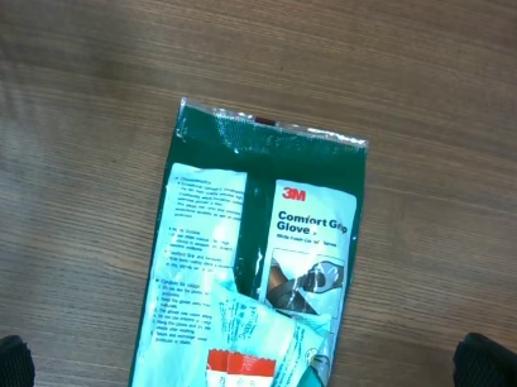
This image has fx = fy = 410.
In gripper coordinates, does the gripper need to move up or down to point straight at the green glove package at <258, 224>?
To aim directly at the green glove package at <258, 224>, the end effector must shift, in its own frame, down.
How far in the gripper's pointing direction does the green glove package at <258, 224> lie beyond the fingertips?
The forward offset of the green glove package at <258, 224> from the gripper's fingertips along the approach axis is 16.8 cm.
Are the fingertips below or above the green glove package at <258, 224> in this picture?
The fingertips appear below the green glove package at <258, 224> in the picture.
